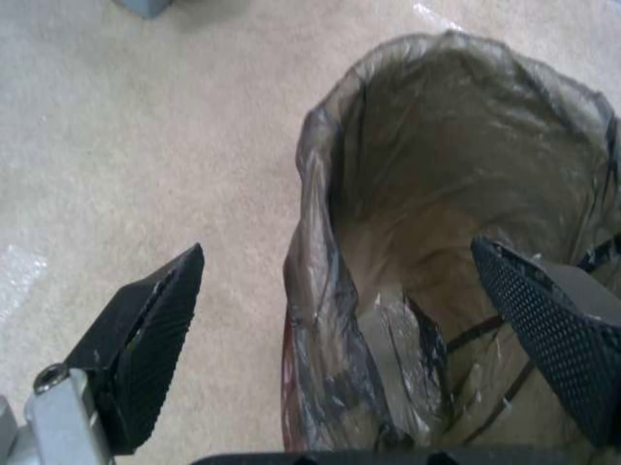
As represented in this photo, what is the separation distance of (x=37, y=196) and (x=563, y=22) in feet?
3.707

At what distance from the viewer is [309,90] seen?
0.530m

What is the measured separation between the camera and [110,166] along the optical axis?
0.405 metres

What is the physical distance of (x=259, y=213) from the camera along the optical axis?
429 millimetres

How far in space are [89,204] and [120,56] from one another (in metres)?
0.194

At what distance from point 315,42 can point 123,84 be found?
321 millimetres

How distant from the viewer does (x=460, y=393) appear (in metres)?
0.368

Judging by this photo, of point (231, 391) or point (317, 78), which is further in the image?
point (317, 78)

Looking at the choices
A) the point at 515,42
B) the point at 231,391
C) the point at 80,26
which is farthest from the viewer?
the point at 515,42

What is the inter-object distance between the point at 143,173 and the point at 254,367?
0.782 feet

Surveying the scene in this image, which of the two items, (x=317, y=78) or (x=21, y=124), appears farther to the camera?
(x=317, y=78)

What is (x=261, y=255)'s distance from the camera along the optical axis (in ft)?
1.330

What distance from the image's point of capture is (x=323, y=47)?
577 millimetres

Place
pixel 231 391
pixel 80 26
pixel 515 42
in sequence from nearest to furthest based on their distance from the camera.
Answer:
pixel 231 391, pixel 80 26, pixel 515 42

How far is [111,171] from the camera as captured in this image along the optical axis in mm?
404

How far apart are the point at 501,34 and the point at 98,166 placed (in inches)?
32.58

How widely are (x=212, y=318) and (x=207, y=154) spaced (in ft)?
0.587

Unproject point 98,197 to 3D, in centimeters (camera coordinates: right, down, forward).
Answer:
(-25.8, -3.8, 38.7)

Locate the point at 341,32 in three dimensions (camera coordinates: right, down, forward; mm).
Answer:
(63, -295, 603)

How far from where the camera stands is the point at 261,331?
1.209ft

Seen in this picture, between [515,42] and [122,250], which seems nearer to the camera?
[122,250]

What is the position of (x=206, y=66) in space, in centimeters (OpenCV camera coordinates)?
(-16.2, -20.5, 50.2)

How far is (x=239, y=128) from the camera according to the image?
1.551 ft
